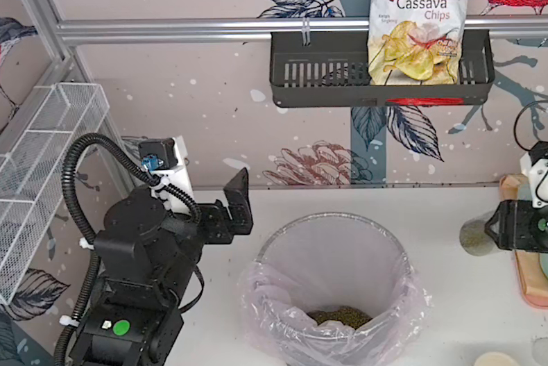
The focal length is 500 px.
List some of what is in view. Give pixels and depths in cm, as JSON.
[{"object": "mung beans in bin", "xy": [347, 315], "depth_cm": 99.7}, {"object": "red Chuba chips bag", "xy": [414, 35], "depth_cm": 89.0}]
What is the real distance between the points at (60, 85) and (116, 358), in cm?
68.3
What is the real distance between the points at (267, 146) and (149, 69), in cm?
30.2
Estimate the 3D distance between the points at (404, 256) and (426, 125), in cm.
50.7
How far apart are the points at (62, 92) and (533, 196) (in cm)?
84.7
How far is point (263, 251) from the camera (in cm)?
78.3
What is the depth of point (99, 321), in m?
0.483
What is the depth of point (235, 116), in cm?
114.0
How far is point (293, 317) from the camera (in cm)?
71.4
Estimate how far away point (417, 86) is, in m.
0.898
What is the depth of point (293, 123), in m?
1.156
